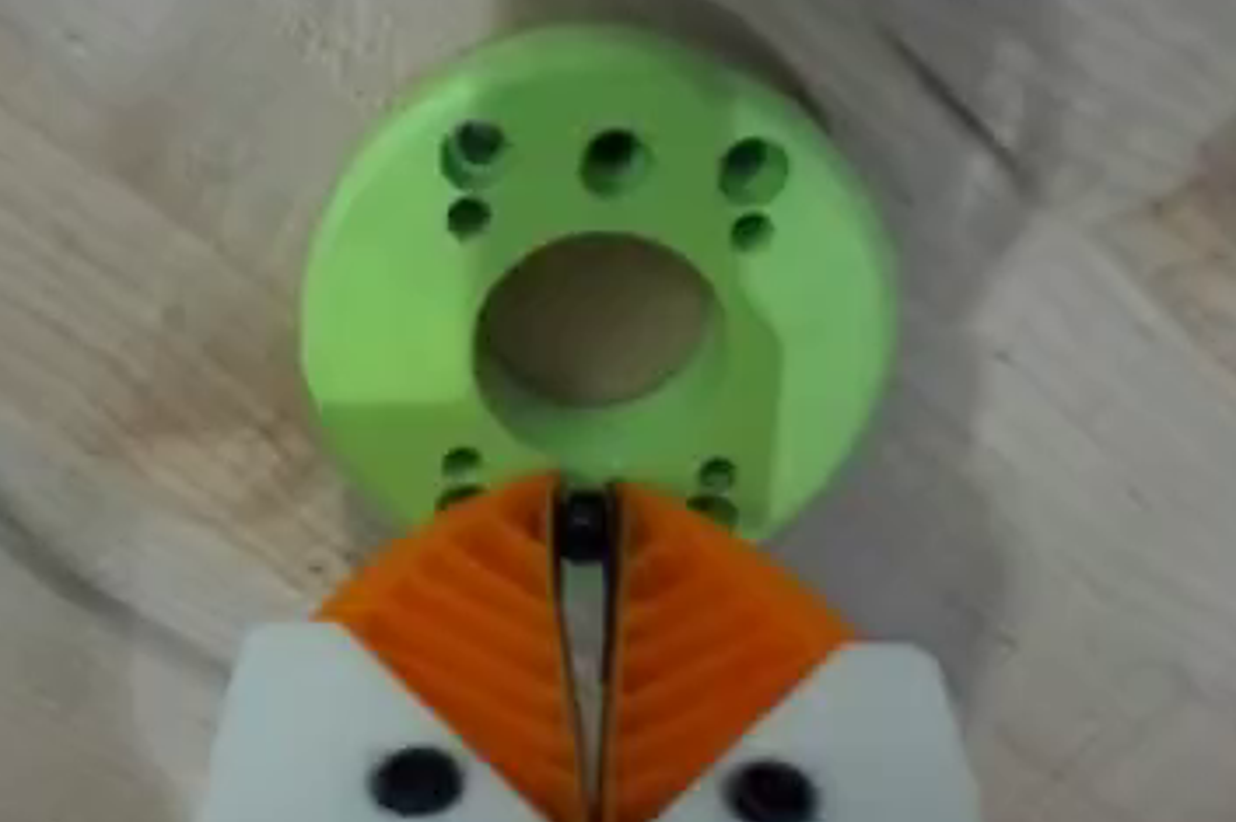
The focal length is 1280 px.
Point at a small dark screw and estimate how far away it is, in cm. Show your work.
Location: (418, 778)
Edges: (369, 781), (460, 781)
Span in the image = 460 - 369 = 91 px
Actual span ≈ 1.0 cm
Distance from the camera = focal length * actual span / span in the image = 1280 * 1.0 / 91 = 14.1 cm
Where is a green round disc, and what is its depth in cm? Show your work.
Location: (582, 134)
Edges: (311, 268), (892, 291)
Span in the image = sqrt((892 - 311)^2 + (291 - 268)^2) = 581 px
Actual span ≈ 8.4 cm
Distance from the camera = focal length * actual span / span in the image = 1280 * 8.4 / 581 = 18.5 cm
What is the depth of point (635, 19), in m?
0.186
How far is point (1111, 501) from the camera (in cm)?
22.9
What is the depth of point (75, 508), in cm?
22.4
